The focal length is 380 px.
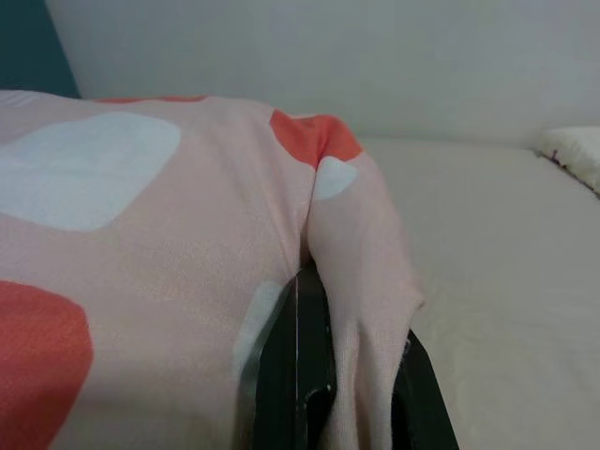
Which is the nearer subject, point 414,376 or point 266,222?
point 414,376

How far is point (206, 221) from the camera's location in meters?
0.095

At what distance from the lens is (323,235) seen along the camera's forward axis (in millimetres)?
99

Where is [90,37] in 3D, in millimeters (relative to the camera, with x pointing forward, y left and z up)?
(861, 487, 421)

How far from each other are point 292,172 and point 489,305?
427 millimetres

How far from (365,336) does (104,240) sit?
0.188 ft

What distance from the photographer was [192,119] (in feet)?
0.409

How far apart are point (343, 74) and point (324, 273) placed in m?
0.862

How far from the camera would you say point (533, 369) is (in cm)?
38.7

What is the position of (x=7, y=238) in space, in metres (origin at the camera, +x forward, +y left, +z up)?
(0.074, 0.059, -0.004)

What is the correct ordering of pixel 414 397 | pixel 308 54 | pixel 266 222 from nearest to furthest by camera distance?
pixel 414 397 < pixel 266 222 < pixel 308 54

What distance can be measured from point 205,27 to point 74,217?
89.3cm

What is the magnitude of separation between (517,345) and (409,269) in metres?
0.409

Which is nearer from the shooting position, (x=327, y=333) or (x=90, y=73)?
(x=327, y=333)

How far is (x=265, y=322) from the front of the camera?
8.6cm

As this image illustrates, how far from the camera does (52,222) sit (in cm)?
7.9

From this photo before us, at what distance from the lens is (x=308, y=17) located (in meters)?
0.825

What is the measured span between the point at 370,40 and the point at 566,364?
28.23 inches

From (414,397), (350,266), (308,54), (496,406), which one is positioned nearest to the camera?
(414,397)

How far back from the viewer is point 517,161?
2.742 feet

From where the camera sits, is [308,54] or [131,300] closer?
[131,300]

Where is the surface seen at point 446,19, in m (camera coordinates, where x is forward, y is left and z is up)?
(0.805, -0.313, 0.433)

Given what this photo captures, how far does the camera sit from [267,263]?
0.096 m
